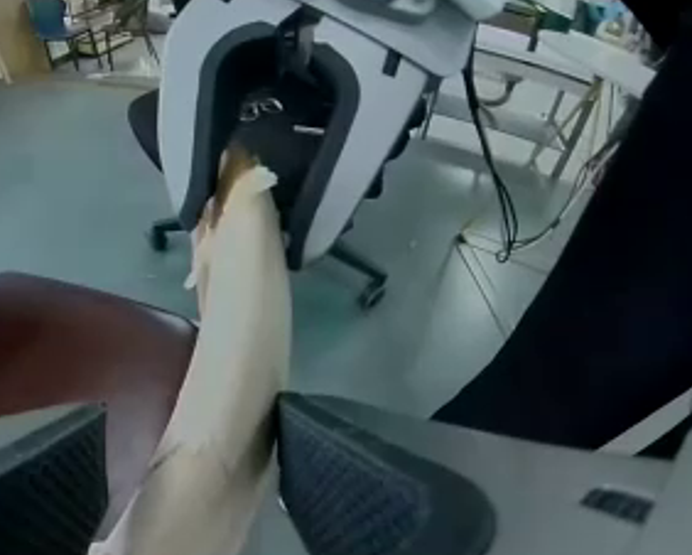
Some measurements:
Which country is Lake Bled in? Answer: Lake Bled is in Slovenia.
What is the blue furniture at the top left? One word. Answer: Chair
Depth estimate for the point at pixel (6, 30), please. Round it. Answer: 1.7 m
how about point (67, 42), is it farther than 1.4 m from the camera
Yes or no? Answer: Yes
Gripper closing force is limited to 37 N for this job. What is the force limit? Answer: 37 N
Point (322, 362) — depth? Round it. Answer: 0.9 m
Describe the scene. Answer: A long, pale object with a brownish end stretches between dark gripper pads at the bottom and a grey and black gripper-like device at the top. Behind it are a greenish floor, a black wheeled chair, a reddish-brown rounded surface and a cluttered table with hanging cables.
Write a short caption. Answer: A long, pale object extends between two gripper-like devices in a cluttered workroom.
